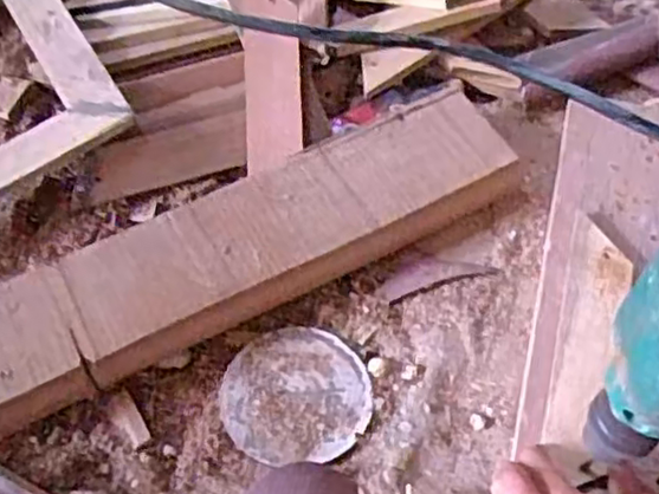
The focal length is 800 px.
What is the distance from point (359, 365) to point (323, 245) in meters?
0.072

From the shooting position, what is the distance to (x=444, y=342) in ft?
1.513

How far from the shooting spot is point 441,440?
0.435 m

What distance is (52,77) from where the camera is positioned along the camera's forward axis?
0.528 metres

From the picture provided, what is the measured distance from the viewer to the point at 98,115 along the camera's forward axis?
1.650 feet

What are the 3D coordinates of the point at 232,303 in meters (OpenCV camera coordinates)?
(-0.054, 0.031, 0.444)

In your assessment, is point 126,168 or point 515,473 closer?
point 515,473

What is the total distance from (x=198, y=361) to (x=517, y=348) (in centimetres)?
18.5

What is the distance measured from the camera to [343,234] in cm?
46.6

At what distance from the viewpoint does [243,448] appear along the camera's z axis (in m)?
0.429

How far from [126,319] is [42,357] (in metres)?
0.047

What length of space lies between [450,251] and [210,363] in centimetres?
16.1

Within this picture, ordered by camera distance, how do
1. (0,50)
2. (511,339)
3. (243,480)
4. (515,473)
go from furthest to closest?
(0,50), (511,339), (243,480), (515,473)

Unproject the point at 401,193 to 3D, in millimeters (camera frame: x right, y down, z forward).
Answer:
(44, -33, 481)

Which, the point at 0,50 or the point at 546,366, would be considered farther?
the point at 0,50

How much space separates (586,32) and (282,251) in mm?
283

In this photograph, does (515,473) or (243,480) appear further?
(243,480)

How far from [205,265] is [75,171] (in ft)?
0.390

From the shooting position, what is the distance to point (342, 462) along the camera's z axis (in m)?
0.424

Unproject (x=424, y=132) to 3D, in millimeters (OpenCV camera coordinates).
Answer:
(60, -72, 504)

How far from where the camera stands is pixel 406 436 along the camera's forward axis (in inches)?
17.01

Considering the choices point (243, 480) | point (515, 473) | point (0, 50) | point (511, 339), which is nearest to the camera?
point (515, 473)

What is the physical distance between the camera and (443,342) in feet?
1.513
